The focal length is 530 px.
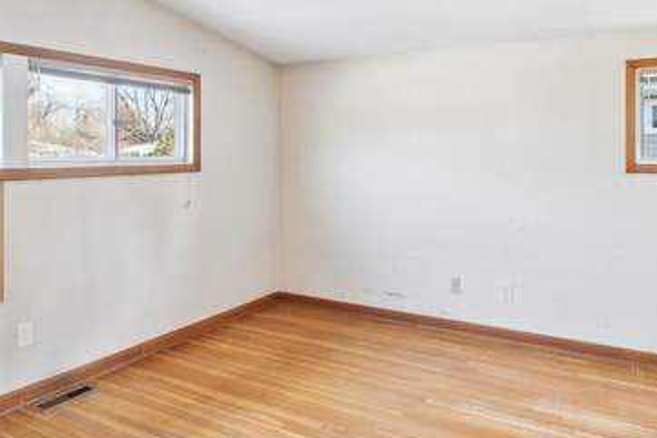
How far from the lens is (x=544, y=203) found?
3.81 m

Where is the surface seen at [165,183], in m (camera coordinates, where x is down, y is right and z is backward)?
(-0.27, -1.18, -3.80)

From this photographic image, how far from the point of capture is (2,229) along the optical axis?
2847mm

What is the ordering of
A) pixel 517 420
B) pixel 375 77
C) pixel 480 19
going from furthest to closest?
pixel 375 77, pixel 480 19, pixel 517 420

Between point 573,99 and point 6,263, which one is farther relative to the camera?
point 573,99

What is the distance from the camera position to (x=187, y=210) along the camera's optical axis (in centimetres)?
399

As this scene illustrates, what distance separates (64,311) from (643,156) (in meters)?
3.80

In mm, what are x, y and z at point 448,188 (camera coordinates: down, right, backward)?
(-251, 932, -4170)

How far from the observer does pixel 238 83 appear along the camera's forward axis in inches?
173

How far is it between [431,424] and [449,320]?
1504 mm

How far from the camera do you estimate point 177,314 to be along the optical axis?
4.00 metres

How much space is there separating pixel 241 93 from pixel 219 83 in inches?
11.9

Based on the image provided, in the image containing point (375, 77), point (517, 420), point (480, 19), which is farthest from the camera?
point (375, 77)

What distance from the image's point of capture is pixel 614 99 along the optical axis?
3.51m

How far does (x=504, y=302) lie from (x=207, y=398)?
2.22m

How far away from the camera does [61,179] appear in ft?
10.2

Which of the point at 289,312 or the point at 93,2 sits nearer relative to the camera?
the point at 93,2

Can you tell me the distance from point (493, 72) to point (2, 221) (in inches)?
132

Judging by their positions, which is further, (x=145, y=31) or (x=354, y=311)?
(x=354, y=311)

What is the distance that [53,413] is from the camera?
2.94 metres

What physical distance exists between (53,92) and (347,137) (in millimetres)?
2351

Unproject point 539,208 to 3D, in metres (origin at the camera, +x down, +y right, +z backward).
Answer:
(-0.09, 1.50, -3.83)

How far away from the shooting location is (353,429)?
9.13 feet
